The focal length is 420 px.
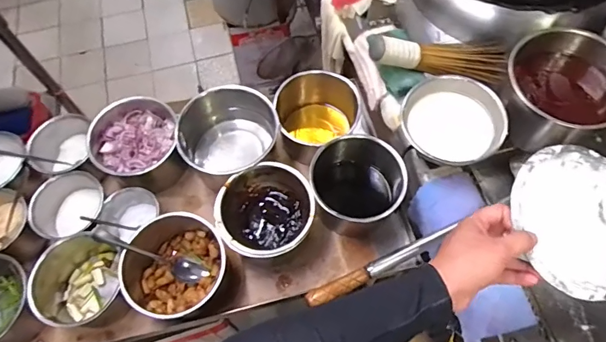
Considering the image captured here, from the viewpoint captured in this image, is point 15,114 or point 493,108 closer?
point 493,108

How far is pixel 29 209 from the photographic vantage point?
72.9 cm

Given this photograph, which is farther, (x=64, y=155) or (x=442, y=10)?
(x=442, y=10)

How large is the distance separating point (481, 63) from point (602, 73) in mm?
207

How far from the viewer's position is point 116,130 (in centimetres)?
77.3

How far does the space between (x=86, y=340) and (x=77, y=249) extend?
6.11 inches

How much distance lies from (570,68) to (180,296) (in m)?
0.765

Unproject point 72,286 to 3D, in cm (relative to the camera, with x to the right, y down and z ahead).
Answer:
(-39.4, 19.8, 72.0)

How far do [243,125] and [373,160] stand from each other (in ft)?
0.786

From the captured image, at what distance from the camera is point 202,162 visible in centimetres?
79.3

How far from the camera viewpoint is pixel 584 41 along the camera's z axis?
70.4 cm

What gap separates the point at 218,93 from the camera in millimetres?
717

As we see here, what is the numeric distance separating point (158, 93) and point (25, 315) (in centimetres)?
137.2

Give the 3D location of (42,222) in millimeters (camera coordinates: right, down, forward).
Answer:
(-470, 92, 760)

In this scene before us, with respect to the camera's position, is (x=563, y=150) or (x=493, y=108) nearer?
(x=563, y=150)

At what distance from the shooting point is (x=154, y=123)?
77.2 cm

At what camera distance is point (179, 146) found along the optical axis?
0.730 metres

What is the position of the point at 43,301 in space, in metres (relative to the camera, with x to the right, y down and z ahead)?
(-0.439, 0.221, 0.713)

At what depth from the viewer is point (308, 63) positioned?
169.9 centimetres

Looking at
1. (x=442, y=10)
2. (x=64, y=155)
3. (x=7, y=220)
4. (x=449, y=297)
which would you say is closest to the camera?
(x=449, y=297)

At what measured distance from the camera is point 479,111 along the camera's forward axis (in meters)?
0.711

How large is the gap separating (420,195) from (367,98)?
0.780ft

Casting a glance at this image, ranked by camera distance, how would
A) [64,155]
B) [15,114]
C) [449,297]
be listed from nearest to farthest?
[449,297] → [64,155] → [15,114]
